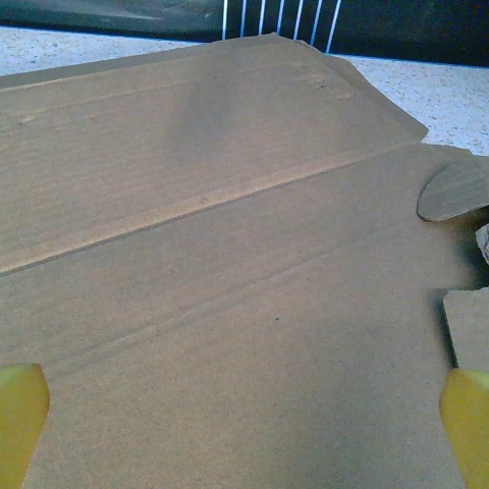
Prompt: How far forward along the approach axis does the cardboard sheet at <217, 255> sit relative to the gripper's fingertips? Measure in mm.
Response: That'd be 103 millimeters.

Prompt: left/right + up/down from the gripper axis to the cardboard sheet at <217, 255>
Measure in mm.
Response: It's 13 millimeters left and 20 millimeters down in the gripper's frame.

